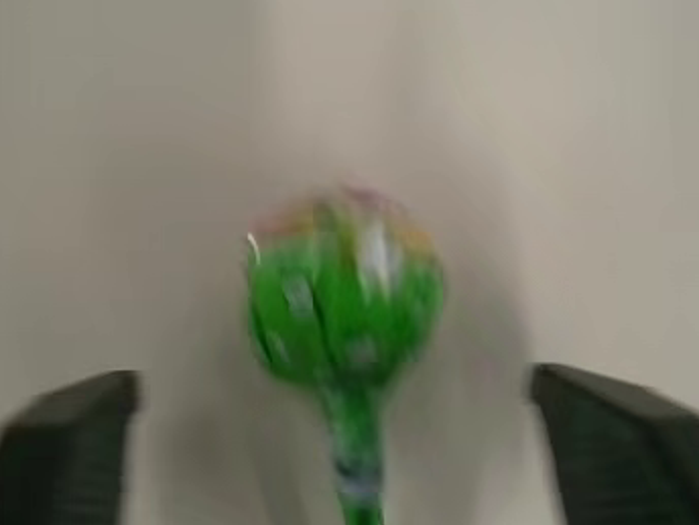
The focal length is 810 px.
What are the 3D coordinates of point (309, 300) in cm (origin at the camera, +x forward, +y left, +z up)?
(9.4, 0.5, -0.5)

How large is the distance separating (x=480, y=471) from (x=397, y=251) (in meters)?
0.036

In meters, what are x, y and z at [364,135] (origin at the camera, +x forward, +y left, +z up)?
(0.117, -0.002, 0.018)

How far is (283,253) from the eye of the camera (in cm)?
9.6

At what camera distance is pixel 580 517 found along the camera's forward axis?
0.087 m

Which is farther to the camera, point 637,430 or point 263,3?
point 263,3

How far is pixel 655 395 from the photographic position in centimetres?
8.5

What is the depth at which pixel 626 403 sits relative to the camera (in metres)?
0.081

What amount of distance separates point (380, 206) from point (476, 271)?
24 mm

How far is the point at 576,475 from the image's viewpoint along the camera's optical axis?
0.088 metres

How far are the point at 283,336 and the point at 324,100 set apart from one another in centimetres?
3.9

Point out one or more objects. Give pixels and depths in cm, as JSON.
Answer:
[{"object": "green lollipop", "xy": [344, 292], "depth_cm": 9.4}]

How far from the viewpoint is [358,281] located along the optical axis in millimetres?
94

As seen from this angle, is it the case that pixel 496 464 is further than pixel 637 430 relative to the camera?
Yes

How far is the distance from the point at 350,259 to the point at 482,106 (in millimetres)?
39

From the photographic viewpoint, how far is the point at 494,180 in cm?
11.8

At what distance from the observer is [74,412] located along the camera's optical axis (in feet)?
0.254

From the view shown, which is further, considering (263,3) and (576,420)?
(263,3)
